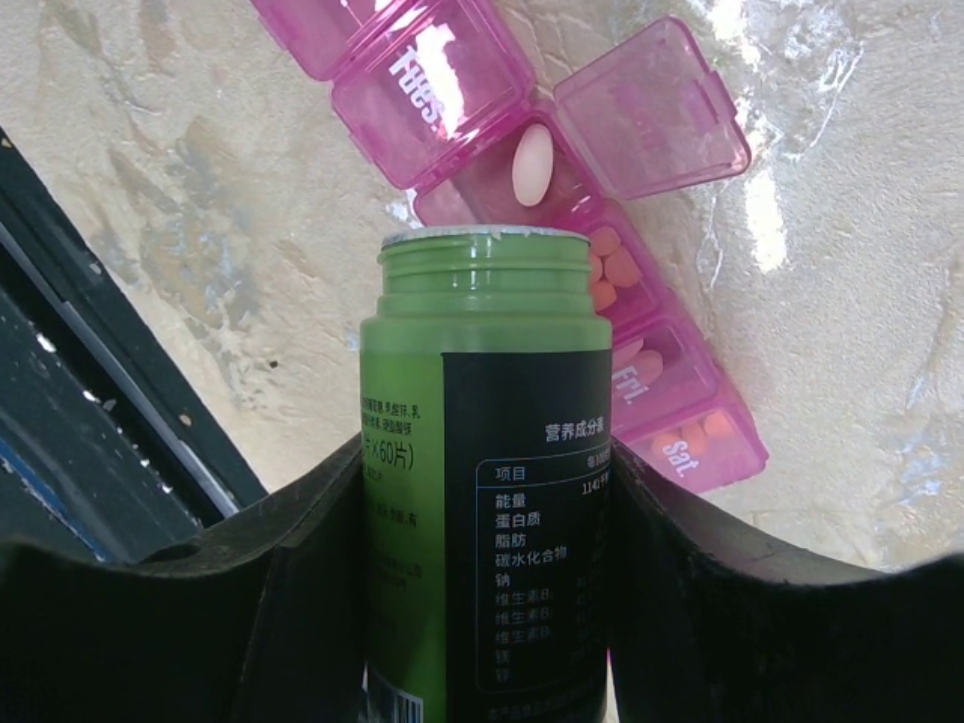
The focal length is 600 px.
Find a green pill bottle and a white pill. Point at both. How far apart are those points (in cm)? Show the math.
Green pill bottle: at (487, 347), depth ~ 9.3 cm
White pill: at (533, 161), depth ~ 13.9 cm
Offset across the image ~ 4.7 cm
Depth offset = 13.9 - 9.3 = 4.6 cm
Straight-line distance = sqrt(offset across the image**2 + depth offset**2) = sqrt(4.7**2 + 4.6**2) = 6.6 cm
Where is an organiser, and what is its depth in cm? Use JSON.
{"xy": [437, 98], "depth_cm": 12.4}
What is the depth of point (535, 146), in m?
0.135
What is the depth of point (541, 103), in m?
0.127
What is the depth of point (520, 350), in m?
0.094
